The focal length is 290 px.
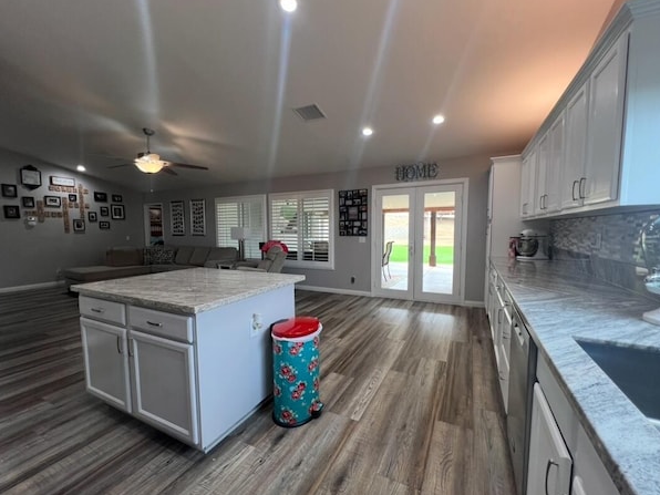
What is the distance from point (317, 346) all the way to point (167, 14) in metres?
2.87

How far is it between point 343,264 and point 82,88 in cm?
457

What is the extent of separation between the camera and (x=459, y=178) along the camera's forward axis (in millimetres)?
4655

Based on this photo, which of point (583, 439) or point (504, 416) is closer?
point (583, 439)

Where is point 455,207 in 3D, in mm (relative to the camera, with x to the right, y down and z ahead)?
(2048, -647, 4731)

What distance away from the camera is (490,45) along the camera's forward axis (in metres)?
2.38

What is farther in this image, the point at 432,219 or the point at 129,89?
the point at 432,219

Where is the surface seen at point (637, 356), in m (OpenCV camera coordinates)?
(1.06, 0.37, 1.00)

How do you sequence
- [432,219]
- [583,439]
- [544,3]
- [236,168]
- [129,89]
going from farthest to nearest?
1. [236,168]
2. [432,219]
3. [129,89]
4. [544,3]
5. [583,439]

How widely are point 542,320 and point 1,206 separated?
8.92 metres

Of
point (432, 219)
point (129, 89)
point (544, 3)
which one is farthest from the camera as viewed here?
point (432, 219)

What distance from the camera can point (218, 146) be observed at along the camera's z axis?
16.1ft

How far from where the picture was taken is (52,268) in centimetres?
652

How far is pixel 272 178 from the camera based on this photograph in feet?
20.8

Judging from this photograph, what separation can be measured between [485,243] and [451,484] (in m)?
3.71

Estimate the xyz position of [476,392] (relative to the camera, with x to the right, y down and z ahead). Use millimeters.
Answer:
(1179, 1168, 2327)

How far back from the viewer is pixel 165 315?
1641mm

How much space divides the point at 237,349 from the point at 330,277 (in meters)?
4.08

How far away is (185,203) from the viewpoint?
765 cm

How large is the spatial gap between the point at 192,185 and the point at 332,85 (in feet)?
18.2

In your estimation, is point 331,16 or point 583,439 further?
point 331,16

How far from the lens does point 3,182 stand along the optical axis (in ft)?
19.1

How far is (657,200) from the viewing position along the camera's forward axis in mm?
1273
